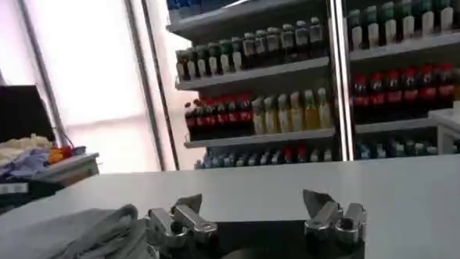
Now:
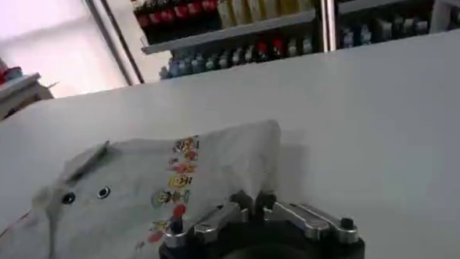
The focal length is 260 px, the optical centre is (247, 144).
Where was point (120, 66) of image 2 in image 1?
[159, 155]
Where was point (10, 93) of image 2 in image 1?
[72, 166]
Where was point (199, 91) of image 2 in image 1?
[235, 180]
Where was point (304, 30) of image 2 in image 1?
[326, 143]
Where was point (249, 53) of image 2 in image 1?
[276, 157]
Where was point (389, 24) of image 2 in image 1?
[402, 146]
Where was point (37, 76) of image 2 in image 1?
[97, 155]
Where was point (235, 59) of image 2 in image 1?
[262, 161]
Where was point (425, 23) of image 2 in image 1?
[433, 148]
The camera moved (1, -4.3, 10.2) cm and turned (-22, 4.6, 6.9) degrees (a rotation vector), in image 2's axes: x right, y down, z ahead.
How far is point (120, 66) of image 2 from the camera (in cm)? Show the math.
In image 1: (159, 155)
Lens distortion: small
With the camera's turn undone = (159, 155) rotated by (22, -4.6, -6.9) degrees = (125, 64)
Parallax in x = 125 - 120 = 5 px, too small to triangulate
Depth by eye: about 211.1 cm
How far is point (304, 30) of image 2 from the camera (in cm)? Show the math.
In image 1: (326, 143)
Lens distortion: small
With the camera's turn undone = (326, 143) rotated by (22, -4.6, -6.9) degrees = (302, 30)
Parallax in x = 302 - 304 = -2 px, too small to triangulate
Depth by eye: about 133.5 cm
